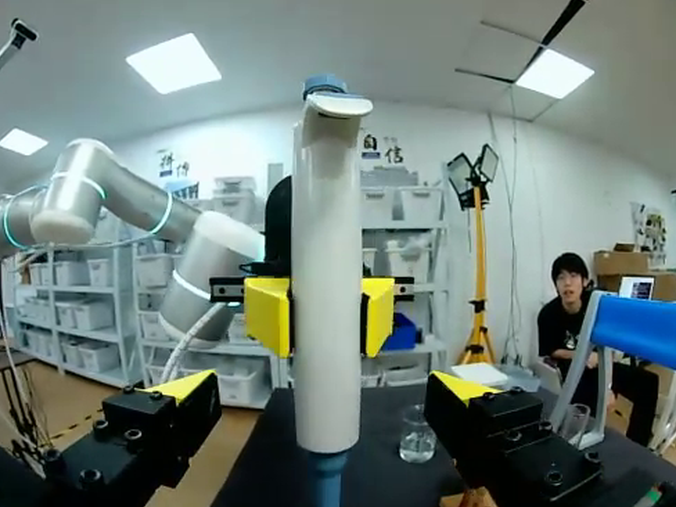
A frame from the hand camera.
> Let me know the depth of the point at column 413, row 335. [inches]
70.2 inches
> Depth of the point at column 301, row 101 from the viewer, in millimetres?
2500 millimetres
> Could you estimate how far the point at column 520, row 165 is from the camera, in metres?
2.454 metres
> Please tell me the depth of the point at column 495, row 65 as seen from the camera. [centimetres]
175.0 centimetres
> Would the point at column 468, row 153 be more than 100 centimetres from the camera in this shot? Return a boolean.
true
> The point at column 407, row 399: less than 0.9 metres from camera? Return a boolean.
true
